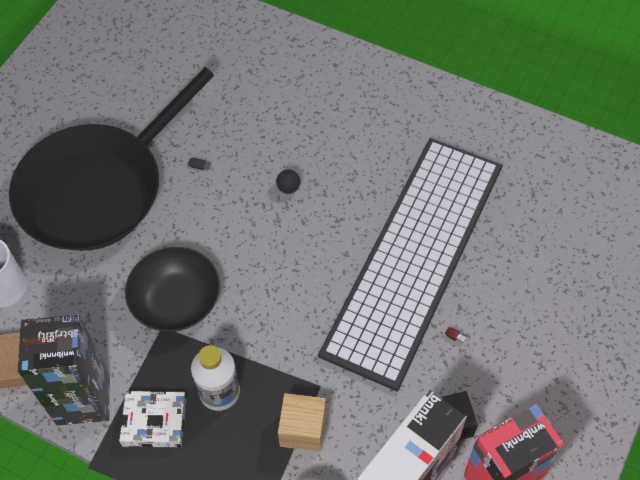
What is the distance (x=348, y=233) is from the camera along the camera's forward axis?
5.268 feet

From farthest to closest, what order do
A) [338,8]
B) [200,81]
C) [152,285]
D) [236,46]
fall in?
[338,8] → [236,46] → [200,81] → [152,285]

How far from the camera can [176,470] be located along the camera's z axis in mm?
1416

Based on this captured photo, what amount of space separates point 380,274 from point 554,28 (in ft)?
4.521

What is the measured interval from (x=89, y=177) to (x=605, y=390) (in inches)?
34.76

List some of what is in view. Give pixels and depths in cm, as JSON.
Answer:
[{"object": "bottle", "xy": [215, 378], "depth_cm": 137.4}, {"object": "bowl", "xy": [172, 289], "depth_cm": 155.4}]

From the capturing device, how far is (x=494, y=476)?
1.273m

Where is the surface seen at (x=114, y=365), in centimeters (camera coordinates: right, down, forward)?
(-30.7, 18.7, 149.9)

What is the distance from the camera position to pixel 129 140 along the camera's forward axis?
1.659m

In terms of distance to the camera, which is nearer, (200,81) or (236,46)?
(200,81)

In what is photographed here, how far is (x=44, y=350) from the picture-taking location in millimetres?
1289

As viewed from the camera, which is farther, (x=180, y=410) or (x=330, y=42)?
(x=330, y=42)

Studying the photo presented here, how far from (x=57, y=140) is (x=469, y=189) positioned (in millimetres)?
682

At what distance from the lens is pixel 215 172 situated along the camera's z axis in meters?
1.668

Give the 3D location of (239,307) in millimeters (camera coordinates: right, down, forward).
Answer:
(-124, 104, 1543)

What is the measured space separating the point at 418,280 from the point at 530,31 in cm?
134.1

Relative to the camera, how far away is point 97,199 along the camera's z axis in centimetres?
164.0

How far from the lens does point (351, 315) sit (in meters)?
1.515
